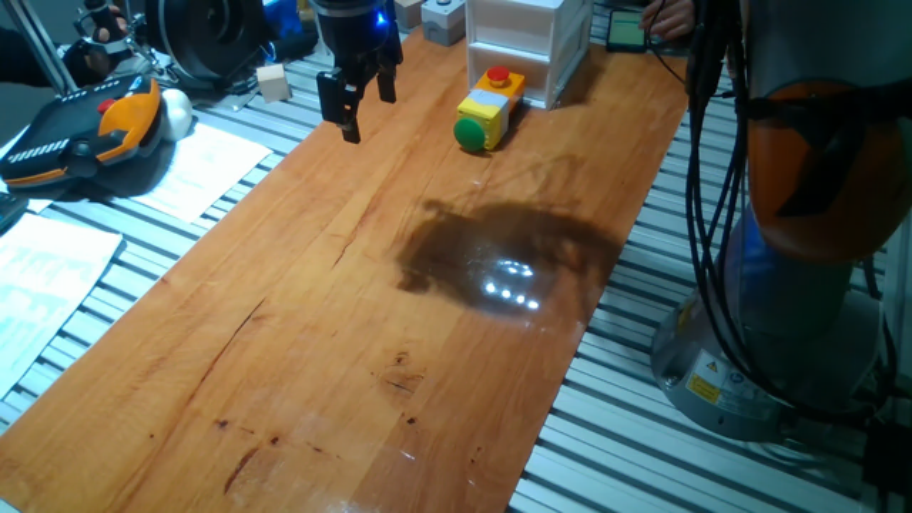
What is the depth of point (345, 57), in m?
0.731
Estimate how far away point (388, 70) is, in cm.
80.6
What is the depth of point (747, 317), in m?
0.672
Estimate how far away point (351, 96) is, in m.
0.765
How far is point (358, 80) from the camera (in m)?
0.760
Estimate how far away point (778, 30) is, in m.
0.476
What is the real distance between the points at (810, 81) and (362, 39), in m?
0.446
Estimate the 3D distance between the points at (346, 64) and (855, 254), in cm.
53.4
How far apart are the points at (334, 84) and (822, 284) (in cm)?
51.9
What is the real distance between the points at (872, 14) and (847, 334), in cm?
35.8
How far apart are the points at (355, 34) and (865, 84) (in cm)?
48.3
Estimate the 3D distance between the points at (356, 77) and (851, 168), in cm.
51.1
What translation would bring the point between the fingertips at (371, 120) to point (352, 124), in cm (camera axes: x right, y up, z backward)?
-1.5, -1.6, 5.3
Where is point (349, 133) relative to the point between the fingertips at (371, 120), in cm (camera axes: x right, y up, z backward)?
-1.9, -2.6, 4.9
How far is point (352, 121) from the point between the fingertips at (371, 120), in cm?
6.0
